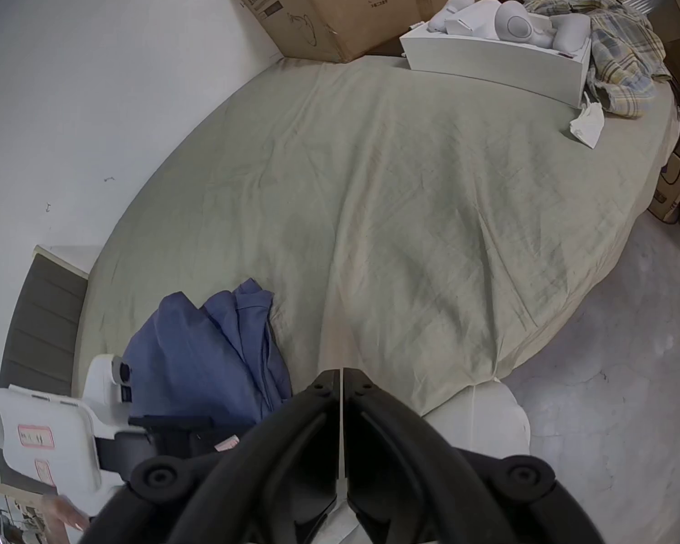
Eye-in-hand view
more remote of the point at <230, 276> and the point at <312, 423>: The point at <230, 276>.
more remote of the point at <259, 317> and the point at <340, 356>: The point at <259, 317>.
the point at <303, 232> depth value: 10.8in.
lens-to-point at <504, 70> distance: 8.9in.
